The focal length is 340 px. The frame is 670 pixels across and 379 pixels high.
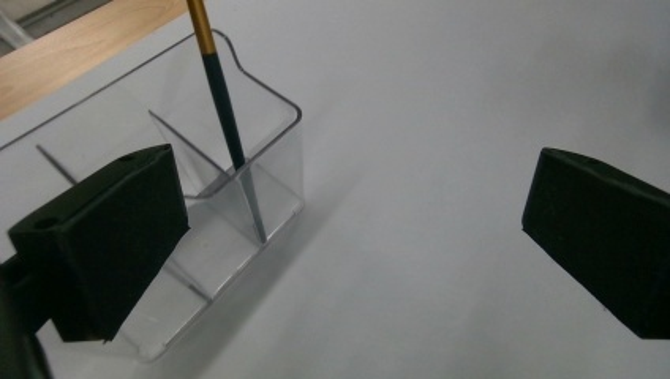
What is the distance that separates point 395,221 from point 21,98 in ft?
1.06

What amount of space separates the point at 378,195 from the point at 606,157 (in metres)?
0.18

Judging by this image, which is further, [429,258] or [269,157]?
[429,258]

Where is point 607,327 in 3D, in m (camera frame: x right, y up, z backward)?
(0.156, -0.079, -0.195)

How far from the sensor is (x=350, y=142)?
253 millimetres

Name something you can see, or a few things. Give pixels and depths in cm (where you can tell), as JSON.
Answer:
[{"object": "brush", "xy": [222, 106]}, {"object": "organiser", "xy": [272, 168], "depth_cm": 15.6}]

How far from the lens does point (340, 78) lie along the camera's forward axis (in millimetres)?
285

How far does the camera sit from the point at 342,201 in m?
0.23

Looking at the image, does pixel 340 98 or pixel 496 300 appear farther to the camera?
pixel 340 98

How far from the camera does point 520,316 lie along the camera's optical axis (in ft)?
0.64

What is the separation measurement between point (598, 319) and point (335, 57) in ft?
0.86

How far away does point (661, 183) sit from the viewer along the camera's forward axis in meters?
0.25

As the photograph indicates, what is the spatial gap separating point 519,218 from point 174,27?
12.79 inches

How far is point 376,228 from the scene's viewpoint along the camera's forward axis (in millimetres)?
220

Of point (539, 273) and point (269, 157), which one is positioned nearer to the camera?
point (269, 157)

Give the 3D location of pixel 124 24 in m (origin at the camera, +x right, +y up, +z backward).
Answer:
(-0.208, 0.163, -0.335)

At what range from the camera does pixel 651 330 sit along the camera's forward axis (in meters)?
0.06

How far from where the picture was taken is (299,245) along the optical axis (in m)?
0.21
